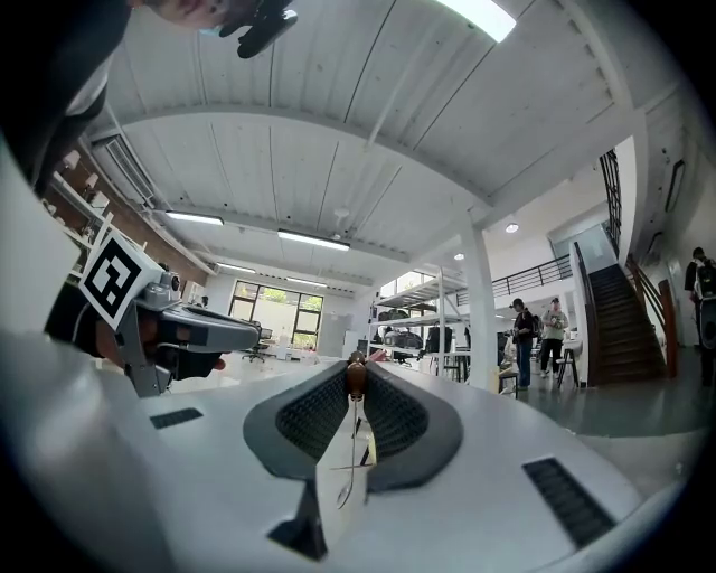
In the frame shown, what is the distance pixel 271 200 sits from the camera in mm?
2322

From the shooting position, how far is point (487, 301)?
5.566 feet

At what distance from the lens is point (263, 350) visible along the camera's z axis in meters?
5.187

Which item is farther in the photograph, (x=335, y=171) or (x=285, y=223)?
(x=285, y=223)

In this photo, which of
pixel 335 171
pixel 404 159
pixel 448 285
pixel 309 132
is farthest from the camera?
pixel 448 285

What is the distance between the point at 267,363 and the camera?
14.488ft

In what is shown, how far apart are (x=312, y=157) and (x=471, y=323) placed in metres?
2.680

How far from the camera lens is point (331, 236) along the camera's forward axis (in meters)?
3.095

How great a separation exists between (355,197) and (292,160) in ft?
3.061

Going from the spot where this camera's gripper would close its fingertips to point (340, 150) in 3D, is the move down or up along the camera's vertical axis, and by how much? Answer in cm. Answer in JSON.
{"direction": "up", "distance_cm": 146.4}

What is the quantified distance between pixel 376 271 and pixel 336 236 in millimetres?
2286

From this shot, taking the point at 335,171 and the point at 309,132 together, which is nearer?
the point at 309,132

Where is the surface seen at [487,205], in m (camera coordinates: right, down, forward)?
(1.576, -0.953, 1.686)

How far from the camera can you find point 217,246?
12.711 ft

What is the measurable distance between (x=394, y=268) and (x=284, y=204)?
2.857 m

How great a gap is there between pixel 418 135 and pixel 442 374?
2.399 metres

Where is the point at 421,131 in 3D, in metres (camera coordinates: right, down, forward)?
(0.583, -1.421, 1.223)

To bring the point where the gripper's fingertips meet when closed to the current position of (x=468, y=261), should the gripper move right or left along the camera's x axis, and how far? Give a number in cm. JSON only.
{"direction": "right", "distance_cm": 143.4}

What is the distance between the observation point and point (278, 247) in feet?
12.456

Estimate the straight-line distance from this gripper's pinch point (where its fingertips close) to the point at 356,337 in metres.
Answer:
6.169

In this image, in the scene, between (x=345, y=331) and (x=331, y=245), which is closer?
(x=331, y=245)

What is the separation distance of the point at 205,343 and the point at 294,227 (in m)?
3.170

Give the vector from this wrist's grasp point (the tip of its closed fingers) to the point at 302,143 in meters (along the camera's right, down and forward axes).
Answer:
(-0.595, -1.536, 1.352)

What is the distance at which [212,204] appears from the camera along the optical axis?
231.6 centimetres

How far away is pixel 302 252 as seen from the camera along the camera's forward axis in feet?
12.917

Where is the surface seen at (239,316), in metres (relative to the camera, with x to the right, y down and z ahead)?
(-4.307, 1.211, 5.334)

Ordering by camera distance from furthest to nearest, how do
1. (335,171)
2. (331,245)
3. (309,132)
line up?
1. (331,245)
2. (335,171)
3. (309,132)
